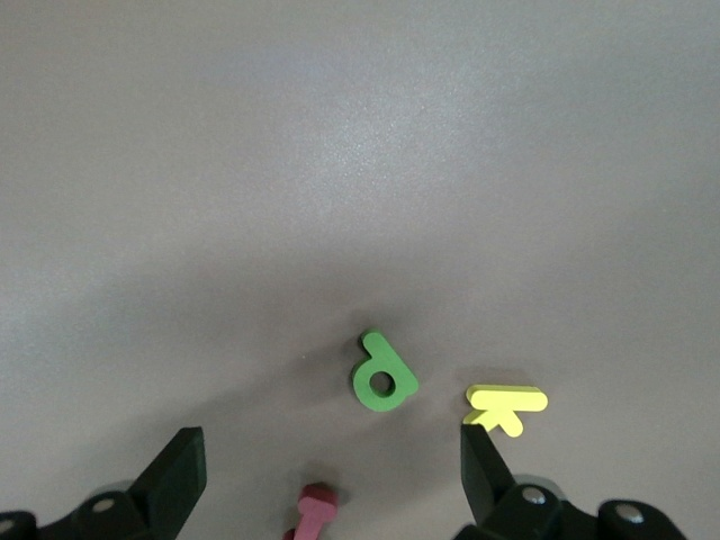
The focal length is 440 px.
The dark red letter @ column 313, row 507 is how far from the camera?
It's roughly 18.2 centimeters from the lens.
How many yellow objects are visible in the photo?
One yellow object.
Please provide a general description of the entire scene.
Several small, brightly coloured pieces, including green and yellow ones shaped like letters, lie on a plain grey surface. Two black gripper fingers extend into the view from the bottom corners, and a reddish-pink piece is partly cut off at the lower edge. Soft shadows fall across the surface, and a diffuse patch of light is visible in the upper part.
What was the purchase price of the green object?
The price of the green object cannot be determined from the photo.
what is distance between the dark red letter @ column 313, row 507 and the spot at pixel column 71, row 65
That's roughly 19.9 centimeters.
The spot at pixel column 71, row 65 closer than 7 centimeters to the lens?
No.
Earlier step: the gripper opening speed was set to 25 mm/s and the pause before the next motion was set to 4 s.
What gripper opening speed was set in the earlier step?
The gripper opening speed was set to 25 mm/s.
